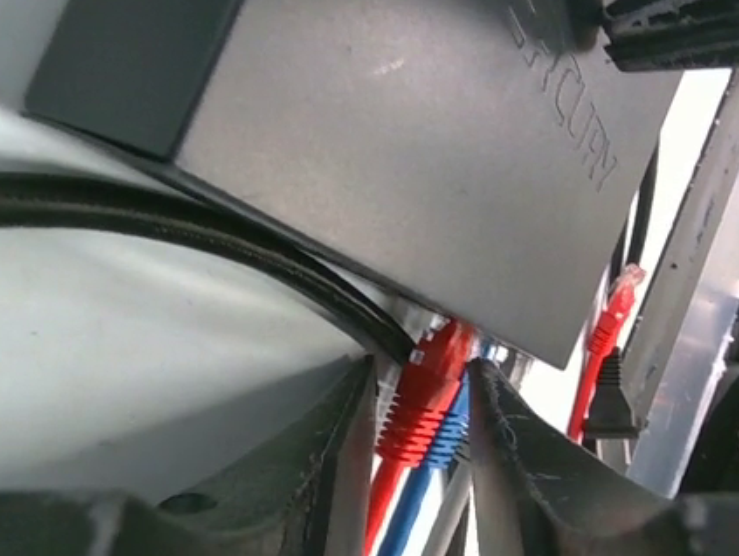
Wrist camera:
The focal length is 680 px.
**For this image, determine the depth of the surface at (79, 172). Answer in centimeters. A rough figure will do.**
Around 9 centimeters.

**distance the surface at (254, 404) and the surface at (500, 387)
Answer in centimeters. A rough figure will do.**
Around 5 centimeters.

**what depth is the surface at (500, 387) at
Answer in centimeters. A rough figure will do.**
Around 13 centimeters.

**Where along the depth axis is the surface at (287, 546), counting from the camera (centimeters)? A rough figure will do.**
Around 6 centimeters.

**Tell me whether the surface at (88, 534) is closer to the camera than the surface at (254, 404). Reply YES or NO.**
YES.

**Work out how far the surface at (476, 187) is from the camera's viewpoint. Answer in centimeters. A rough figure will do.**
Around 12 centimeters.

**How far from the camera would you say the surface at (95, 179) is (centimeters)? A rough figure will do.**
Around 9 centimeters.

